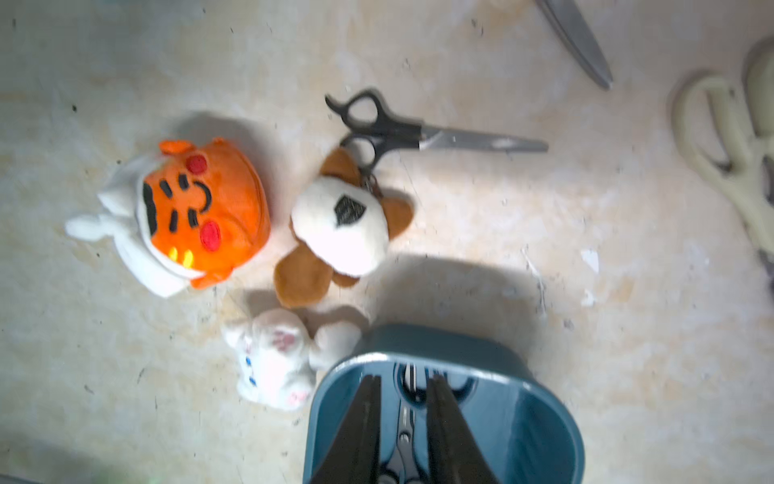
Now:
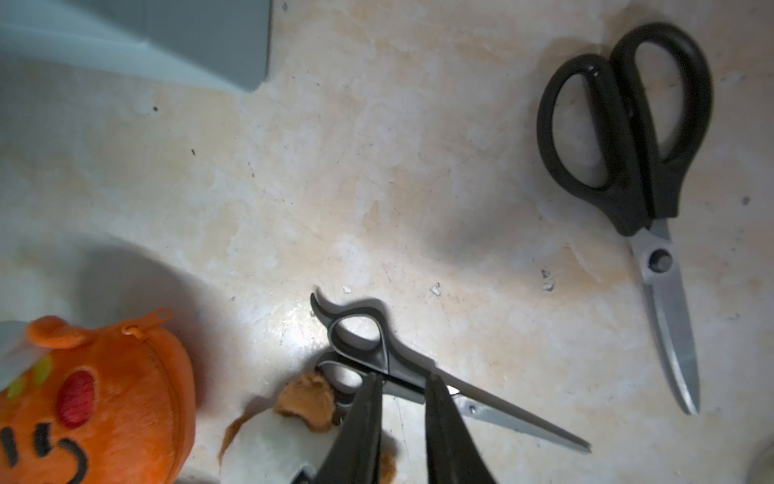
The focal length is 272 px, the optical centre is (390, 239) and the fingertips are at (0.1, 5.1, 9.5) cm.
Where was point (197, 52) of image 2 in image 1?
out of view
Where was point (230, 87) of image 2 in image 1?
out of view
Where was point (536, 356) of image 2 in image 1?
[487, 88]
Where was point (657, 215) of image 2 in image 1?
out of view
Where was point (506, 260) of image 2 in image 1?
[446, 22]
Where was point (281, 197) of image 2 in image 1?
[291, 39]
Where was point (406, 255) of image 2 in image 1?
[379, 46]
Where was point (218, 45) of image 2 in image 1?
out of view
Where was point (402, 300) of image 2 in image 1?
[386, 81]
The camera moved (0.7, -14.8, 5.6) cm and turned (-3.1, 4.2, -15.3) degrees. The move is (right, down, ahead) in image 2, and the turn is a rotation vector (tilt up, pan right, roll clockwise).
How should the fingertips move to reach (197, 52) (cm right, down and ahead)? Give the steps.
Same point in image 1: out of view, so can't triangulate
Depth by eye ≈ 9.0 cm
Right of the camera ≈ -6.4 cm
Down from the camera ≈ -5.8 cm
Offset = (right, down, depth) − fingertips = (-6.4, -5.8, 9.0) − (0.1, 5.1, 9.5) = (-6.5, -10.9, -0.5) cm
Between the fingers? no
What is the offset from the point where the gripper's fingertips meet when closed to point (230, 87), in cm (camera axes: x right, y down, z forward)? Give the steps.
Same point in image 1: out of view, so can't triangulate
Depth by eye ≈ 11.4 cm
Right of the camera ≈ -6.7 cm
Down from the camera ≈ -5.9 cm
Offset = (right, down, depth) − fingertips = (-6.7, -5.9, 11.4) − (0.1, 5.1, 9.5) = (-6.8, -11.0, 1.9) cm
Between the fingers? no
